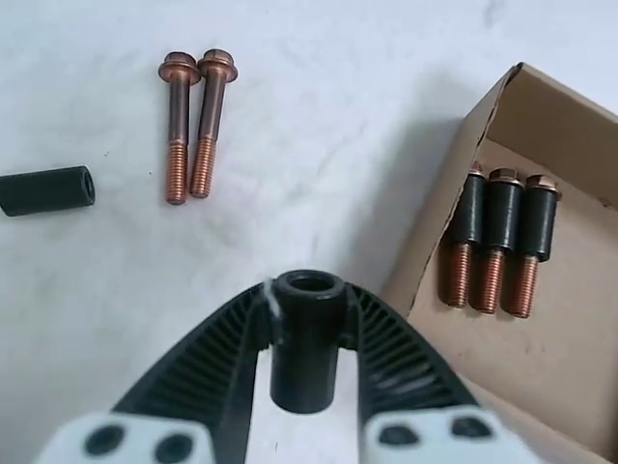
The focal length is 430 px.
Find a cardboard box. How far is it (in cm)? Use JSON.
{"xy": [571, 126], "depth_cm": 22.1}
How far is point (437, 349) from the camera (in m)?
0.219
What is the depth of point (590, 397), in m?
0.229
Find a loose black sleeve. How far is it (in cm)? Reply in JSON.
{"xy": [46, 189], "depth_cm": 18.8}
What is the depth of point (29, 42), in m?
0.221
